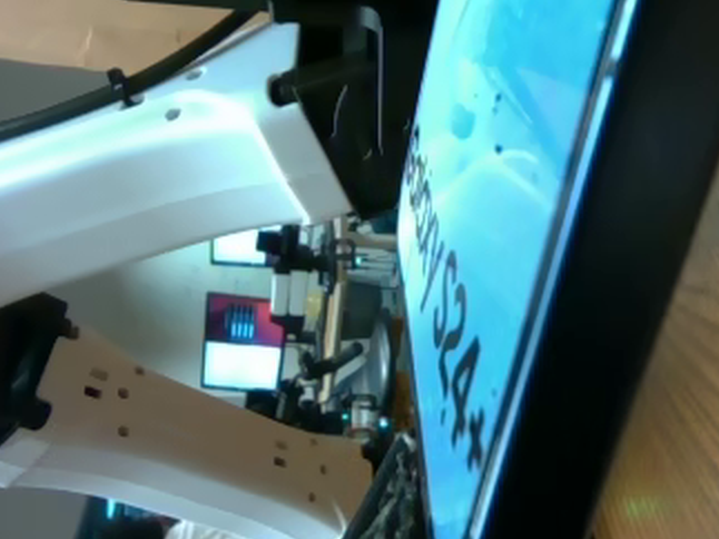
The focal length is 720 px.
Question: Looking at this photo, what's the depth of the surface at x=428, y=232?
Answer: ~8.3 cm

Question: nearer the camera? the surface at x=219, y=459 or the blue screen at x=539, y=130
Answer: the blue screen at x=539, y=130

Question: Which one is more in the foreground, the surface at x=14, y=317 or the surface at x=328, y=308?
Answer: the surface at x=14, y=317

